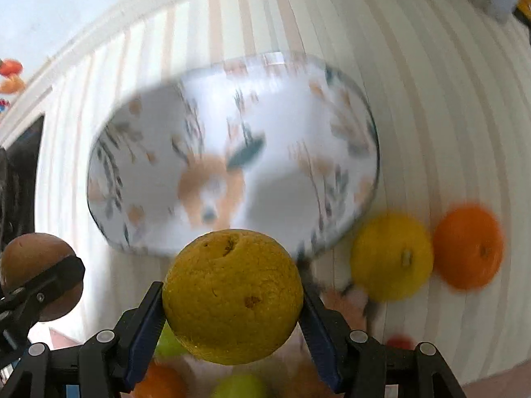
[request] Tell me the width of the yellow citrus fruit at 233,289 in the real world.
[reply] Best guess: 5.7 centimetres.
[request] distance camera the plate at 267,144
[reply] Maybe 18.5 centimetres.
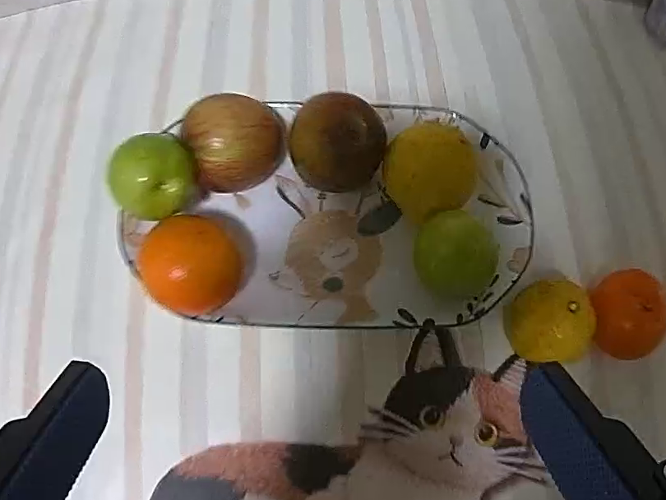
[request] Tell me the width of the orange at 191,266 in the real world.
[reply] Best guess: 5.8 centimetres.
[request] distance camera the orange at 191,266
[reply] Maybe 27.4 centimetres.
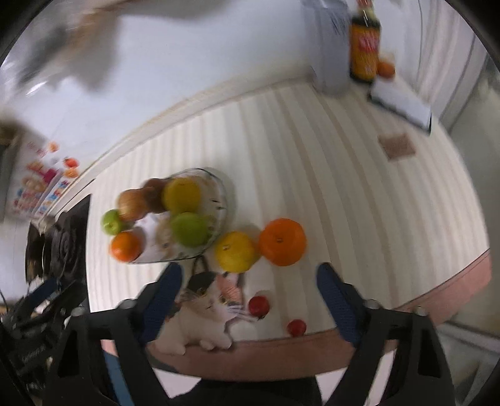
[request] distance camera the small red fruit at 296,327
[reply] Maybe 22.0 centimetres.
